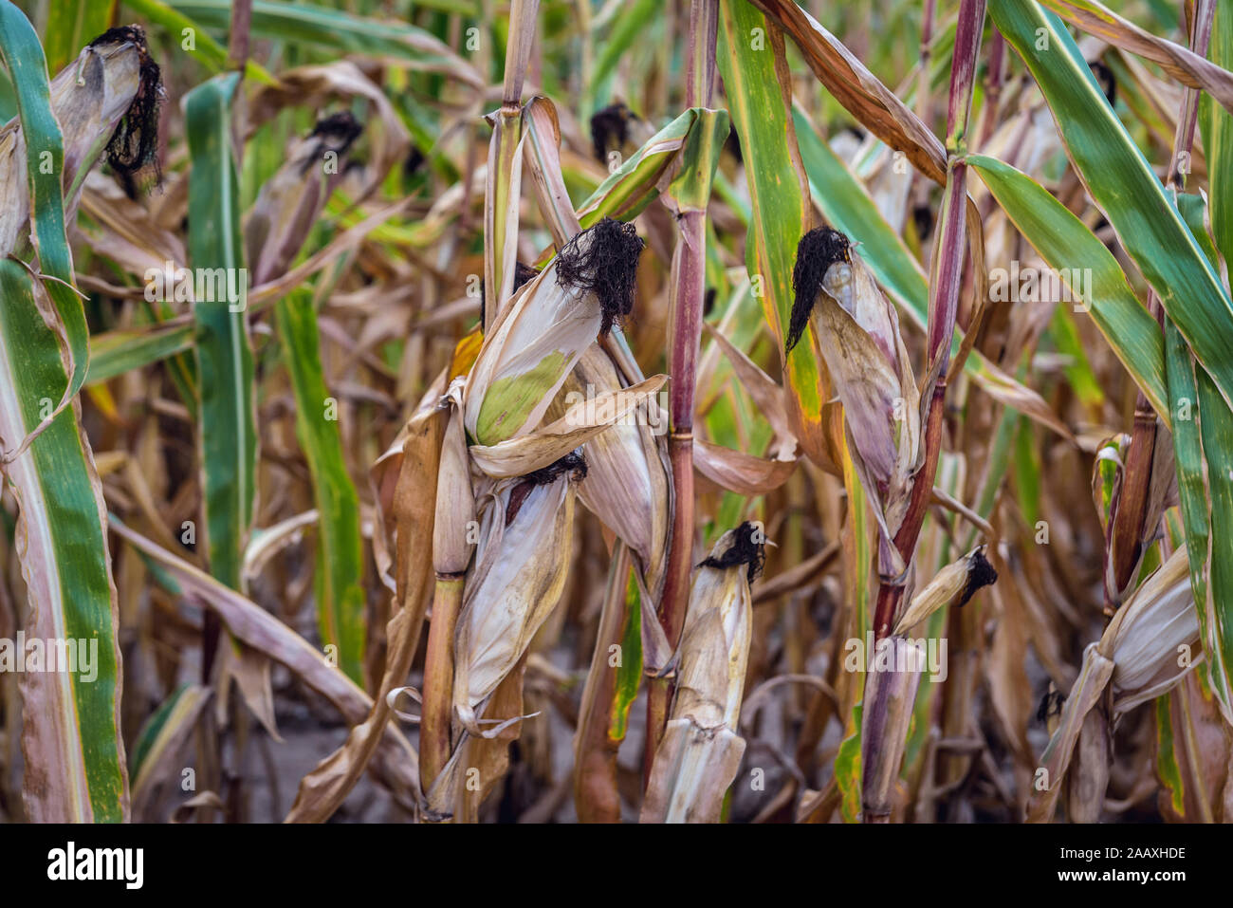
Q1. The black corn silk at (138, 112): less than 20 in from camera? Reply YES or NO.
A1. NO.

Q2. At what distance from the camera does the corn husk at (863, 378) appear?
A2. The camera is 33.6 in from the corn husk at (863, 378).

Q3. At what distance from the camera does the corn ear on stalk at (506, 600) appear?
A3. It's about 33.2 in away.

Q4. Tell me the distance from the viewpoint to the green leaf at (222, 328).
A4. 46.2 in from the camera.

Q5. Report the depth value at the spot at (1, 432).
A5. About 33.9 in from the camera.

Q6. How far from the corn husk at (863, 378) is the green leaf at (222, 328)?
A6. My estimate is 23.9 in.

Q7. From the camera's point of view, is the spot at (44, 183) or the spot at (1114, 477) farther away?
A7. The spot at (1114, 477) lies farther out.

